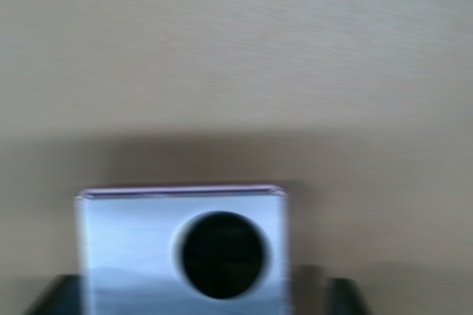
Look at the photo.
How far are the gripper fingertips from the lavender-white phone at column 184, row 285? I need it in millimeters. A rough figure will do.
21 mm
